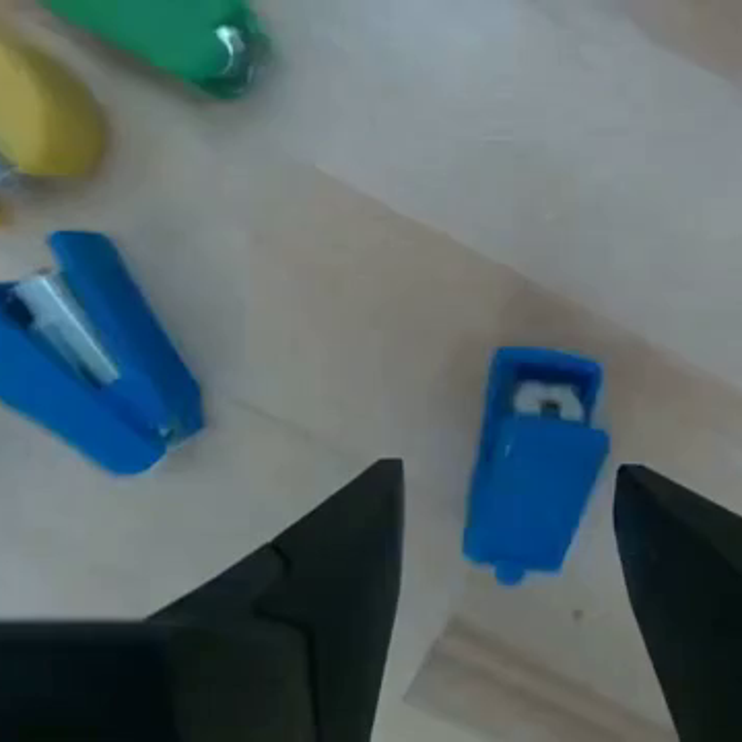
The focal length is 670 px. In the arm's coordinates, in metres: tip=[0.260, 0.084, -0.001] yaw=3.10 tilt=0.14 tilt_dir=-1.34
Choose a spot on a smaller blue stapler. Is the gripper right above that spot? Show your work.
Smaller blue stapler: pixel (534, 458)
Where the gripper would land: (514, 487)
Gap right in the image: about 0.002 m
Gap up in the image: about 0.008 m
Image right, in the arm's axes = (cos(yaw), sin(yaw)) = (cos(3.10), sin(3.10)) = (-0.999, 0.042)
Image up, in the arm's axes = (-sin(yaw), cos(yaw)) = (-0.042, -0.999)
Move = gap right * image right + gap up * image up = 0.002 * (-0.999, 0.042) + 0.008 * (-0.042, -0.999) = (-0.002, -0.008) m
Target = tip + move = (0.260, 0.084) + (-0.002, -0.008) = (0.258, 0.076) m
Length of the move = sqrt((-0.002)^2 + (-0.008)^2) = 0.008 m
Lined up (within 0.02 m)? 0.008 < 0.02, so yes
